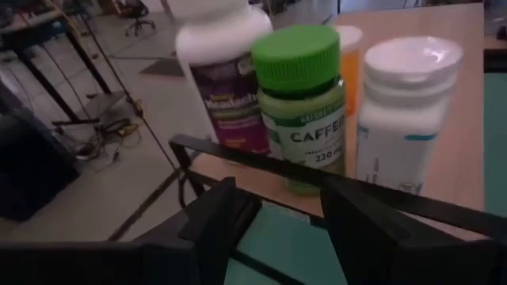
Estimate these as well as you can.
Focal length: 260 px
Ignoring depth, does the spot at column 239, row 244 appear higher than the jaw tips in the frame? Nope.
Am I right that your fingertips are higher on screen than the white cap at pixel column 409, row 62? Nope.
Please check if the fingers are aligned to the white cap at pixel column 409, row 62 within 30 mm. Nope.
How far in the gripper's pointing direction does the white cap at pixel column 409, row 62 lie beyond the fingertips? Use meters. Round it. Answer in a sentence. Depth-wise, along the approach, the white cap at pixel column 409, row 62 lies in front of the fingers by 0.02 m.
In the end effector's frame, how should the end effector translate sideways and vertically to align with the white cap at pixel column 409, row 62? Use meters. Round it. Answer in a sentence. The in-plane displacement from the gripper axis to the white cap at pixel column 409, row 62 amounts to 0.06 m to the right and 0.05 m up.
